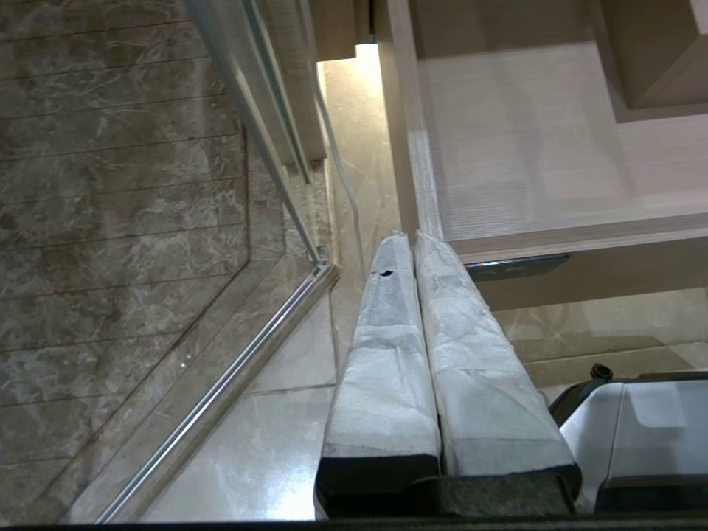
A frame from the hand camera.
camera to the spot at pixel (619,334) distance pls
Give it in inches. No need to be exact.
The camera is 28 inches from the spot at pixel (619,334).
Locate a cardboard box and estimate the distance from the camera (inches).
I'd need a view that shows the cardboard box, and this one doesn't.
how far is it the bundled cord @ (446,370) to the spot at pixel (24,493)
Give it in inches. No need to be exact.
This image doesn't seem to have a bundled cord in it.
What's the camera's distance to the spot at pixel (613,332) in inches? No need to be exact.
I'd estimate 28 inches.
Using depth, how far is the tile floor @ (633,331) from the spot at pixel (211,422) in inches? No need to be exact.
Best guess: 25 inches.
